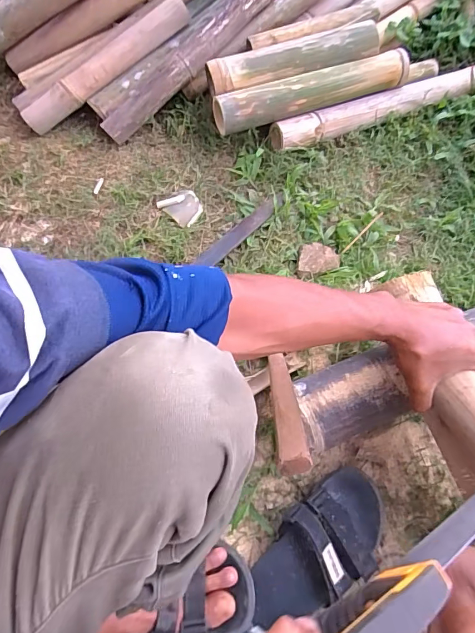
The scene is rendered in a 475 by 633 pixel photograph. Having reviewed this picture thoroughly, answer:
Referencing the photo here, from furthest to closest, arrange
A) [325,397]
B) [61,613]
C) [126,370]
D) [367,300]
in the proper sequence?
[325,397] → [367,300] → [61,613] → [126,370]

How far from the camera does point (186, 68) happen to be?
81.0cm

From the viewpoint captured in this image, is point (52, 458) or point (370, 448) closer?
point (52, 458)

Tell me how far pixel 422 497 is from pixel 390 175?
621 mm

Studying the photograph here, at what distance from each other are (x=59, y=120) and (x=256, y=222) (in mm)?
486

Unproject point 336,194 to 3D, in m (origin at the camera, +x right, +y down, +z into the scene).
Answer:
(0.203, -0.251, 0.802)

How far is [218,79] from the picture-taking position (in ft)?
2.512

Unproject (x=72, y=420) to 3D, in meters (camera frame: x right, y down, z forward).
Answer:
(-0.088, 0.056, 0.229)

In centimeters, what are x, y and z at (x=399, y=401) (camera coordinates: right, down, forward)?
(22.9, 11.9, 56.7)

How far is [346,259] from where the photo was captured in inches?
29.13

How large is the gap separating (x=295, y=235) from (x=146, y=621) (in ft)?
1.978

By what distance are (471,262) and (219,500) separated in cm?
69.5

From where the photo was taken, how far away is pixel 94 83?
0.830 m

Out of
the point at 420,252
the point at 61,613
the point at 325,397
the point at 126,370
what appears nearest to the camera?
the point at 126,370

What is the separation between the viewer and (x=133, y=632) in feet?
1.612

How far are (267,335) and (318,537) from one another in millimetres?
319

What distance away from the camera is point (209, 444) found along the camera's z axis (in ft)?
0.713

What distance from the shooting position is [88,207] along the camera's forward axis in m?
0.790

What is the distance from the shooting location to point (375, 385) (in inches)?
22.03

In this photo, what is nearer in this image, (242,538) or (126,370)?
(126,370)

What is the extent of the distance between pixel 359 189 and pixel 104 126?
1.803 ft

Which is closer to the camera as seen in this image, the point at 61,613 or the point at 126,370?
the point at 126,370

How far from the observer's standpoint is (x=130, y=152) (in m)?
0.855
